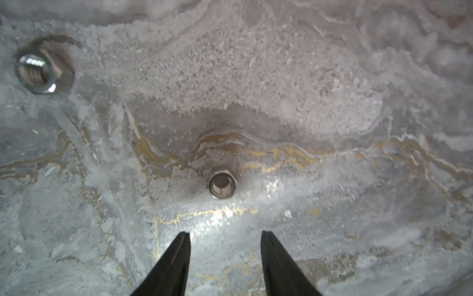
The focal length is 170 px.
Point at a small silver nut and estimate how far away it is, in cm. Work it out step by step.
Location: (43, 69)
Endpoints: (44, 43), (44, 93)
Span in the image = 93 - 43 = 50 px
Real span ≈ 2.9 cm
Distance = focal length · real span / span in the image = 170 · 2.9 / 50 = 9.9 cm
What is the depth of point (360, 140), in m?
0.116
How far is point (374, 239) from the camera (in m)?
0.133
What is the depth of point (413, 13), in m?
0.100
